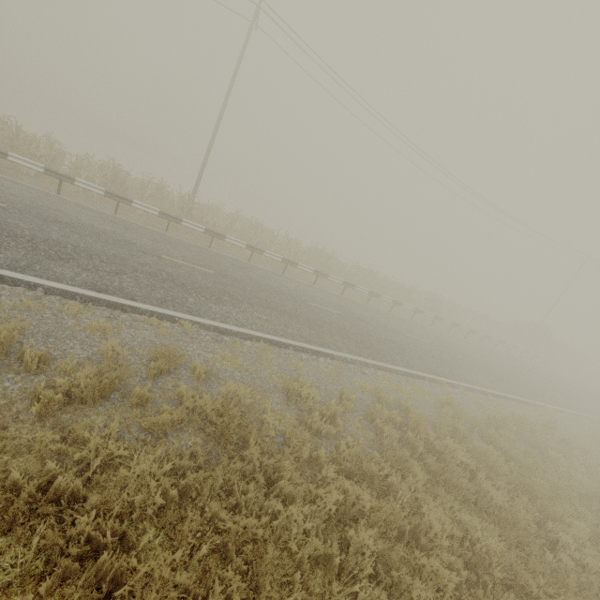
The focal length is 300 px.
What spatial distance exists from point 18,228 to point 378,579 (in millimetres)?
10376

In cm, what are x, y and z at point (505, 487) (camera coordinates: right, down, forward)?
(478, 434, 696)

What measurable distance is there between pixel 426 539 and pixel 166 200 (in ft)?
57.3

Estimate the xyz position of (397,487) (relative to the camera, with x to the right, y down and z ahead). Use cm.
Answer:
(179, 343, 548)

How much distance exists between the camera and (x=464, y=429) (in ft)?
27.1

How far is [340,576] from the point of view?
3.92m

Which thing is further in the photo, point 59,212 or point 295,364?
point 59,212

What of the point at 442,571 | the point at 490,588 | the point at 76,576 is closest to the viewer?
the point at 76,576

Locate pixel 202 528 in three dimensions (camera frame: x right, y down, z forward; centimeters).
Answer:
(-109, 254, 333)

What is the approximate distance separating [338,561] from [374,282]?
60.8 ft

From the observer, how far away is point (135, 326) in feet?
21.2

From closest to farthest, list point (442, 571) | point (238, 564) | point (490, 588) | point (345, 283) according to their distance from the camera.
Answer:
point (238, 564), point (442, 571), point (490, 588), point (345, 283)

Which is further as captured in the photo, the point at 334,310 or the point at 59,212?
the point at 334,310

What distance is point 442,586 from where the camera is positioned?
3.92 metres

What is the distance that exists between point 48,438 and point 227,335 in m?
4.30

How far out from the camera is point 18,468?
340 cm

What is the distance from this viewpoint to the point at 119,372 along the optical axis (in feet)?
14.3

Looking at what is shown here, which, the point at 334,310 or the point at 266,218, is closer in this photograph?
the point at 334,310
